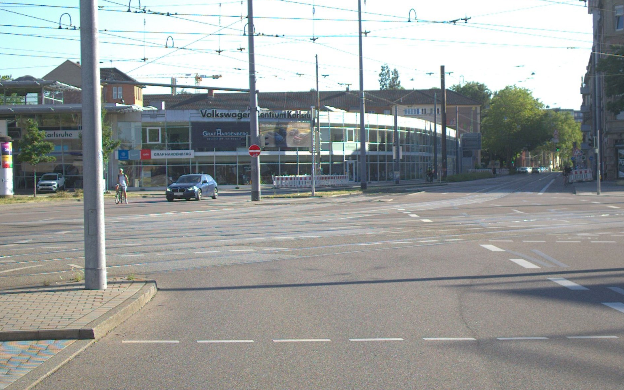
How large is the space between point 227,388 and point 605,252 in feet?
46.8

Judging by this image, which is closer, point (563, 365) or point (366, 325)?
point (563, 365)

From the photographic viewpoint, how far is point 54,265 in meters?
18.9

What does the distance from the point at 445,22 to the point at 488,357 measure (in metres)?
21.7

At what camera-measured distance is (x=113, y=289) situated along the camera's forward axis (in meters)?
13.6

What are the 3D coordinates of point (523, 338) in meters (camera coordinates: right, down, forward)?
(2.03, 1.37, 10.99)

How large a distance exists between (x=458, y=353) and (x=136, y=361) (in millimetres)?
2756

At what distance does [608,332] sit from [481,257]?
8.52 metres

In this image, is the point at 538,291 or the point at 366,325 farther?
the point at 538,291

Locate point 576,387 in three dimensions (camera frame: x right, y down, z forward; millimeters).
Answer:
(1946, 1404, 8401)

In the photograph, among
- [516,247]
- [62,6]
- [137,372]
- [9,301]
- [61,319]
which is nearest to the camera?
[137,372]

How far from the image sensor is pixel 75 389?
26.8 feet

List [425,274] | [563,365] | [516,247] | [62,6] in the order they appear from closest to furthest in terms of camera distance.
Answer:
[563,365], [425,274], [516,247], [62,6]

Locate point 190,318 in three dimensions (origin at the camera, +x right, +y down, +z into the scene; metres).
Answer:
(-1.29, 1.30, 12.06)

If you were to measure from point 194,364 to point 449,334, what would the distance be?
9.73ft

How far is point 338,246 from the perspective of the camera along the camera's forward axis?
74.0 feet

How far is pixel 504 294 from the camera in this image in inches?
586

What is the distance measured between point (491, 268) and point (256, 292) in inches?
197

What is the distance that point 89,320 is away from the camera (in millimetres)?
10930

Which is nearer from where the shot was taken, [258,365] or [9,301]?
[258,365]

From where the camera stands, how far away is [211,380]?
8.59 metres

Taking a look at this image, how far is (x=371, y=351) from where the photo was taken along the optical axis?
9.97m

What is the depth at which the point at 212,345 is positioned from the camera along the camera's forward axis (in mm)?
10244
